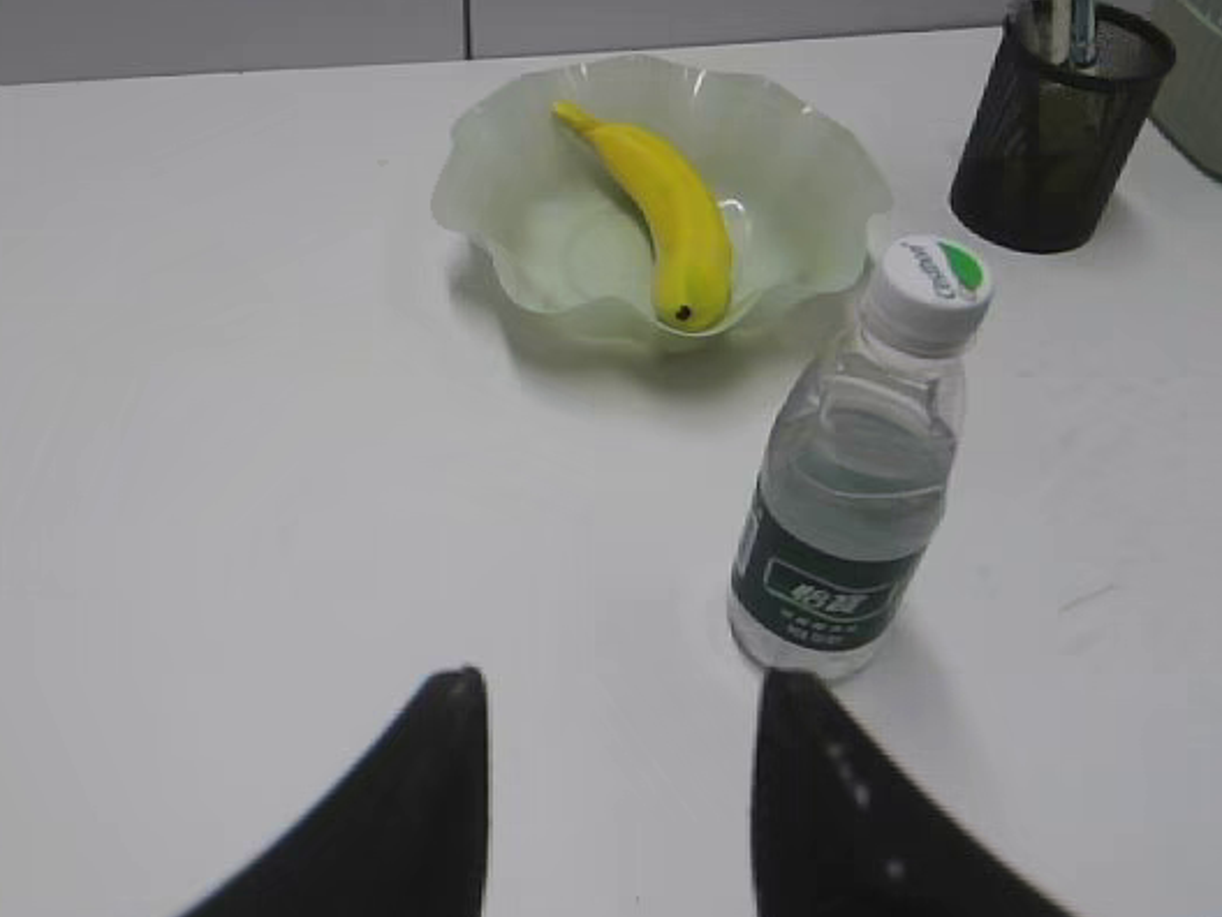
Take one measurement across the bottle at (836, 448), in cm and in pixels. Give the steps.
Real span ≈ 5.3 cm
Endpoints: (773, 430), (947, 479)
Apparent span = √((947 − 773)² + (479 − 430)²) = 181 px
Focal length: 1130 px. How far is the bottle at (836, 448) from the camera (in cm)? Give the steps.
Distance = focal length × real span ÷ apparent span = 1130 × 5.3 ÷ 181 = 33.1 cm
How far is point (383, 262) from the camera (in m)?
0.561
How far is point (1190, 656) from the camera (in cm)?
42.7
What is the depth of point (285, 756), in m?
0.379
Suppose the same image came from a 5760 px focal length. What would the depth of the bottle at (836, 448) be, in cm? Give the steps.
Distance = focal length × real span ÷ apparent span = 5760 × 5.3 ÷ 181 = 168.7 cm
